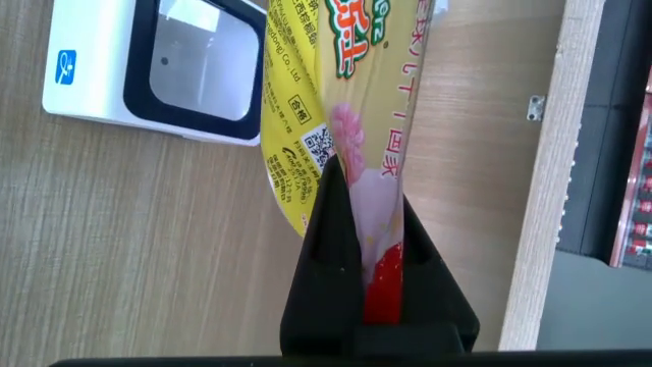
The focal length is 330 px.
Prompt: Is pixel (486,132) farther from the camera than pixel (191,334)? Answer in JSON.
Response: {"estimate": true}

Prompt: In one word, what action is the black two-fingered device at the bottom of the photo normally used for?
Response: Gripping

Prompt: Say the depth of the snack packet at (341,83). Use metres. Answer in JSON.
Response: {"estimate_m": 0.085}

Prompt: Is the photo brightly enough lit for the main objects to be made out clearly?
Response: Yes, it is adequately lit.

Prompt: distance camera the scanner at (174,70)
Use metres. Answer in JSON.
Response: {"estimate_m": 0.195}

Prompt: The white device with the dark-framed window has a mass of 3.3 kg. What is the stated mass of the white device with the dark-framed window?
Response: 3.3 kg

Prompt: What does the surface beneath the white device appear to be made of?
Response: It appears to be made of wood or a wood-grain laminate.

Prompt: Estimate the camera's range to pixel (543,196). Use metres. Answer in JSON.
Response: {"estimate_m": 0.267}

